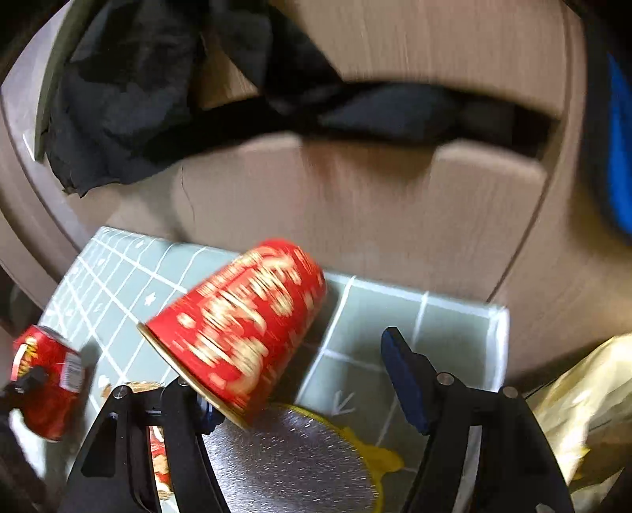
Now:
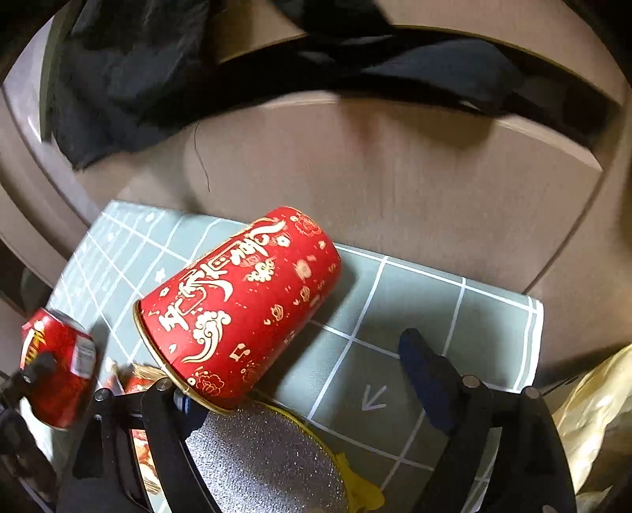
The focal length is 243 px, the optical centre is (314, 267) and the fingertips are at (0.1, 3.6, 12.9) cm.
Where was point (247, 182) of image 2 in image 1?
[227, 214]
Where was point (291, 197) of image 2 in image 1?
[266, 227]
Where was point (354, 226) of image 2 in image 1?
[320, 250]
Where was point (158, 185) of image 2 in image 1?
[147, 214]
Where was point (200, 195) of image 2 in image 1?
[187, 225]
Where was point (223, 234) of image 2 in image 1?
[208, 262]
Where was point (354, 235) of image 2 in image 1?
[321, 257]
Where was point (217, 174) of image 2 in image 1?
[202, 206]
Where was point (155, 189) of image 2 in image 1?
[145, 218]
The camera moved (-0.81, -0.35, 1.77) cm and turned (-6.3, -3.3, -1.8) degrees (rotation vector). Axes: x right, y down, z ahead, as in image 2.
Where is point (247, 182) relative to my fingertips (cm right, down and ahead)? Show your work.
In image 1: (227, 214)
Lens distortion: small
Without the rotation = (227, 214) rotated by (6.3, 3.3, 1.8) degrees = (242, 184)
Shift in x = 242 - 247 = -5 px, too small to triangulate
Estimated depth ≈ 14.8 cm
Right of the camera ≈ -4.4 cm
Down from the camera ≈ -5.6 cm
From the fingertips = (right, down, depth) - fingertips = (-4.4, -5.6, 14.8) - (0.1, 3.6, 12.9) = (-4.5, -9.2, 1.9) cm
Would closing now pinch that exact spot? no
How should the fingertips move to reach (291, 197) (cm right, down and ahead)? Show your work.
In image 1: (266, 227)
Lens distortion: small
Without the rotation = (266, 227) rotated by (6.3, 3.3, 1.8) degrees = (281, 198)
Shift in x = 281 - 291 = -10 px
Pixels from centre = 281 - 314 = -33 px
Depth = (focal length · move right - pixels from centre · move ahead) / shift = (243 · (-0.81) - (-33) · 1.77) / (-10) = (-196.83 - (-58.41)) / (-10) = -138.42 / (-10) = 13.8 cm
Right of the camera = (x - centre x) · depth / focal length = (291 - 314) · 13.8 / 243 = -1.3 cm
Down from the camera = (y - centre y) · depth / focal length = (197 - 267) · 13.8 / 243 = -4.0 cm
From the fingertips = (right, down, depth) - fingertips = (-1.3, -4.0, 13.8) - (0.1, 3.6, 12.9) = (-1.4, -7.6, 0.9) cm
Would closing now pinch that exact spot? no
